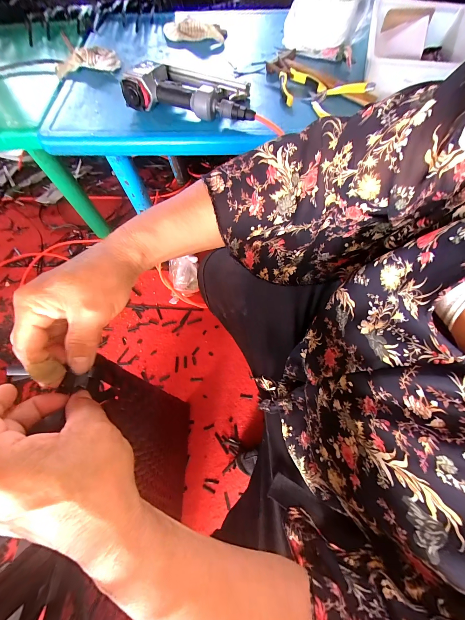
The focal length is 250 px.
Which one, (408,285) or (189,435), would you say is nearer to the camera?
(408,285)

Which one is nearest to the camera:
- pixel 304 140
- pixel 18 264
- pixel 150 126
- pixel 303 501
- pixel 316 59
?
pixel 304 140

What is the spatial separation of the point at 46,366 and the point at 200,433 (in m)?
0.654

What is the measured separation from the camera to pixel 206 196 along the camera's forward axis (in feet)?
0.709

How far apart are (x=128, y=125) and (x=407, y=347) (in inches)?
27.11

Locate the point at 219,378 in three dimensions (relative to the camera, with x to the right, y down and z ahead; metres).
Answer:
(-0.043, 0.227, 0.816)

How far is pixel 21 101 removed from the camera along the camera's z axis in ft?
2.487

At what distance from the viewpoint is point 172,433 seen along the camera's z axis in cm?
73.4

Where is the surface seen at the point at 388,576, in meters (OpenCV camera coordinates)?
(0.117, 0.200, 0.185)

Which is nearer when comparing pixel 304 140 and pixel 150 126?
pixel 304 140

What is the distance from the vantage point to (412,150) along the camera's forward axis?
0.568 ft

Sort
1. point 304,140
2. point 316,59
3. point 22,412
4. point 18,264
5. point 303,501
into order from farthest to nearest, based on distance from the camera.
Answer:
point 18,264 → point 316,59 → point 303,501 → point 304,140 → point 22,412

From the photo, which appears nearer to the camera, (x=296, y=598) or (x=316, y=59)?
(x=296, y=598)

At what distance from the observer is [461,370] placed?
15.6 centimetres

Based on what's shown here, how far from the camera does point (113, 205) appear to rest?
1.272 meters

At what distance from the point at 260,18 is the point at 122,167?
682 mm

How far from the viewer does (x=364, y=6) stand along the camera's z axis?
1.954ft

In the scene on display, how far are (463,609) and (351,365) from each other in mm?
154

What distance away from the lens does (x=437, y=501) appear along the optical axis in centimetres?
15.3

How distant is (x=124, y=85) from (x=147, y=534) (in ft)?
2.467

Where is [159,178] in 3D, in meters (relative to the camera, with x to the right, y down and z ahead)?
(-0.373, -0.670, 1.263)

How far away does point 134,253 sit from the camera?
0.196 meters

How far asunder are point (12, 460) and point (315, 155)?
0.300 metres
